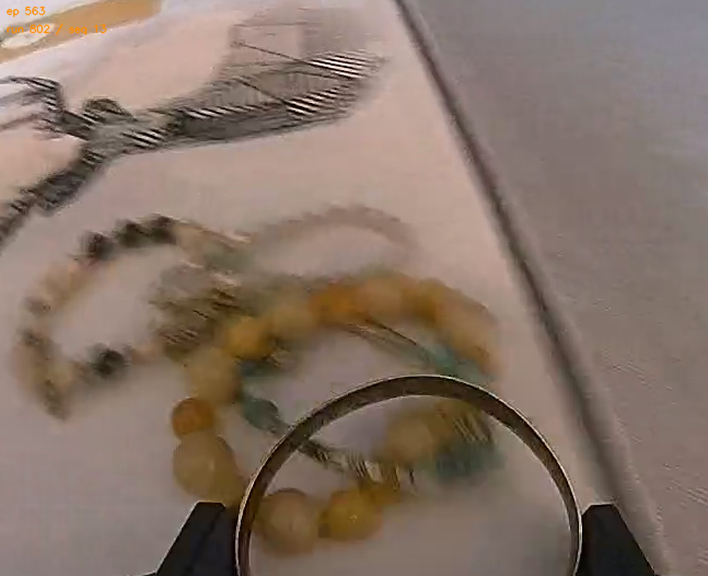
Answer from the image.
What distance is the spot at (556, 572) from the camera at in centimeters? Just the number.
11.8
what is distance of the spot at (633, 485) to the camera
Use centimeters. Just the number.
12.7
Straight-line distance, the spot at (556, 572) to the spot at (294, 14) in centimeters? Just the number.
27.8
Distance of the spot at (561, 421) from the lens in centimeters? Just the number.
14.1
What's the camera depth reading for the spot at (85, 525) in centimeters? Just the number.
13.5
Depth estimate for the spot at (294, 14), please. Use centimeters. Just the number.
31.1
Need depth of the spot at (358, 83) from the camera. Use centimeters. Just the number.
25.3
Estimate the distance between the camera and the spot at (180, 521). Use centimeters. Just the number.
13.4
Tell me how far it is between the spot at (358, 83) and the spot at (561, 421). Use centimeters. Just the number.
16.2
